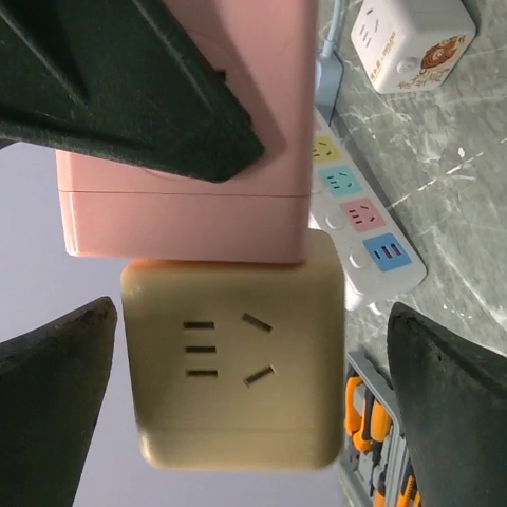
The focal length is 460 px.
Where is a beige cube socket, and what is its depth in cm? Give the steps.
Position in the image: (232, 324)
Endpoints: (129, 370), (344, 346)
Size in pixels = sqrt((344 - 129)^2 + (370 - 346)^2) = 216 px
True size ≈ 5.4 cm
Depth = focal length * true size / size in pixels = 460 * 5.4 / 216 = 11.5 cm
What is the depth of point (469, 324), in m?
0.35
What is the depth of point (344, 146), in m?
0.50
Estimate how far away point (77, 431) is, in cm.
11.8
